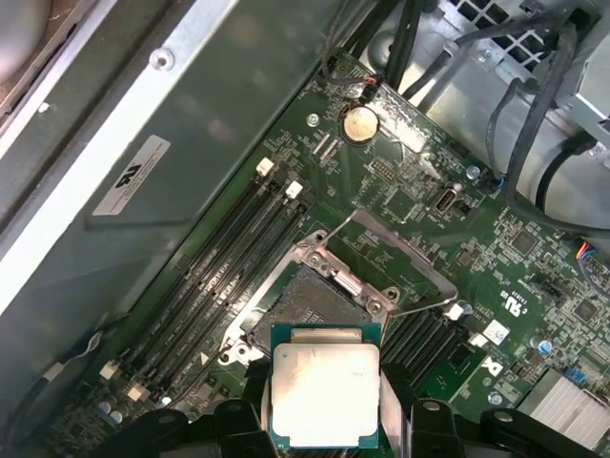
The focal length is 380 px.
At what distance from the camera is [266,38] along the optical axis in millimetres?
129

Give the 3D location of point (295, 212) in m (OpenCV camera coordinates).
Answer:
(-0.005, -0.013, 0.222)

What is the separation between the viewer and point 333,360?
0.478 ft

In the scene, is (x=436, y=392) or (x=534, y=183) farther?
(x=534, y=183)

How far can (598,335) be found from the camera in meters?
0.235

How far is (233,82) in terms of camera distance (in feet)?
0.437

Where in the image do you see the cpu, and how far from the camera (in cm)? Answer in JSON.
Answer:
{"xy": [326, 391], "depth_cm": 14.6}

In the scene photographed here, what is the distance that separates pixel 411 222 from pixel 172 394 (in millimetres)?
181

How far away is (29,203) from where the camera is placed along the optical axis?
7.9 cm

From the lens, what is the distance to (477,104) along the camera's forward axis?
0.240 m

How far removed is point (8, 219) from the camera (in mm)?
78

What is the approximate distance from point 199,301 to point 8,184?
0.162m

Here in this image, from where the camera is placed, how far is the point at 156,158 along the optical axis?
0.400 ft

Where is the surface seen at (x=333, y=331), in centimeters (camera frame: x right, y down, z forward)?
(1.1, 4.0, 15.2)

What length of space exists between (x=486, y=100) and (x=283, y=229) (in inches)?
6.08

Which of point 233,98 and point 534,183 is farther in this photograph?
point 534,183

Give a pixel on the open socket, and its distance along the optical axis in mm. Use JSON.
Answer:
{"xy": [307, 307], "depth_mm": 229}

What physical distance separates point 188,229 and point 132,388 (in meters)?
0.097

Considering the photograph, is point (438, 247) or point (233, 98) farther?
point (438, 247)
